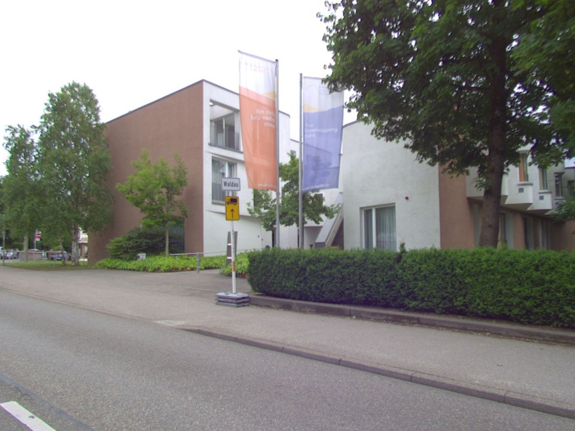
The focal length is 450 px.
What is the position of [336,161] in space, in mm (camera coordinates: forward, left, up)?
(14758, -1600, 1697)

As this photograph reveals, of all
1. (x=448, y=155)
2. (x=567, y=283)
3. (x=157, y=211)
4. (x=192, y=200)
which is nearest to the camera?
(x=567, y=283)

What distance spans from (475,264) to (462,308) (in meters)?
0.97

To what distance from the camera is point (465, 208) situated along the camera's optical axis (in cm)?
2004

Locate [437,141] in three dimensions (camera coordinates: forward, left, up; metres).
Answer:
(15.14, -4.98, 2.40)

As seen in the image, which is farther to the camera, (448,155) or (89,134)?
(89,134)

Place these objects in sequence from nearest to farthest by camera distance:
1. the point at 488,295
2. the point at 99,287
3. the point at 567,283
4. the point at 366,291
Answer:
the point at 567,283 < the point at 488,295 < the point at 366,291 < the point at 99,287

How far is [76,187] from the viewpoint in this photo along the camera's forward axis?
26242mm

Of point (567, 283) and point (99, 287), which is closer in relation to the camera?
point (567, 283)

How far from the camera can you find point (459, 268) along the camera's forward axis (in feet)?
26.8

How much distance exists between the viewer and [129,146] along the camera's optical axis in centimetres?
2955

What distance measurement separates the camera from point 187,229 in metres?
24.8

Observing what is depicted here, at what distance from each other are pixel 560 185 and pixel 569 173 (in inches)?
142

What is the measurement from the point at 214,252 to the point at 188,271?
10.6ft

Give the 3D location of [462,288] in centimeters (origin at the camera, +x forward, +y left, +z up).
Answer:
(813, -317, -128)

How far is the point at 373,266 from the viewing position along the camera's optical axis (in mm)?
9253

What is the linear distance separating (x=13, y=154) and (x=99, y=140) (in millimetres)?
5074

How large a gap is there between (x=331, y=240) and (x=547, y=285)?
60.2 ft

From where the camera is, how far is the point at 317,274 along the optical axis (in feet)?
33.2

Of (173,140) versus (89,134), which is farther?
(89,134)

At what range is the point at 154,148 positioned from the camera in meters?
27.5

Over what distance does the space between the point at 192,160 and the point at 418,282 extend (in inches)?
727

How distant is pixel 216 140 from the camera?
28925 millimetres
